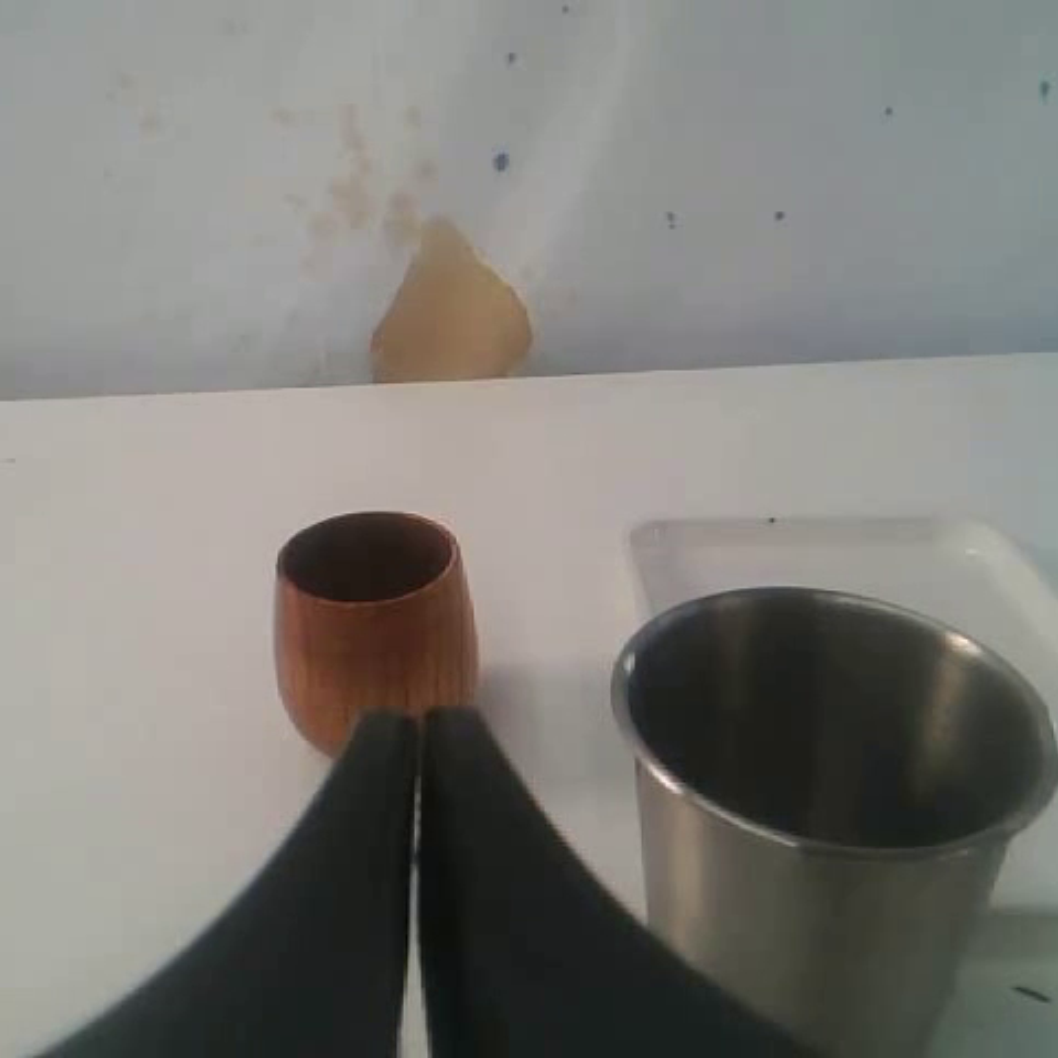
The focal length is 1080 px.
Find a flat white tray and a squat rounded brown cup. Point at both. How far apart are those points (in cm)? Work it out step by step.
Flat white tray: pixel (735, 563), depth ≈ 51.1 cm
Squat rounded brown cup: pixel (371, 629), depth ≈ 35.4 cm
Difference across the image ≈ 16.7 cm
Depth difference = 51.1 - 35.4 = 15.7 cm
Distance = √(difference across the image² + depth difference²) = √(16.7² + 15.7²) = 22.9 cm
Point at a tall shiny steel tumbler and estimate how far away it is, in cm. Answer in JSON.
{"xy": [834, 772], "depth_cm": 32.3}
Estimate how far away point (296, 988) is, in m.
0.067
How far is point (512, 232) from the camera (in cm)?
68.0
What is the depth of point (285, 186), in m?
0.660
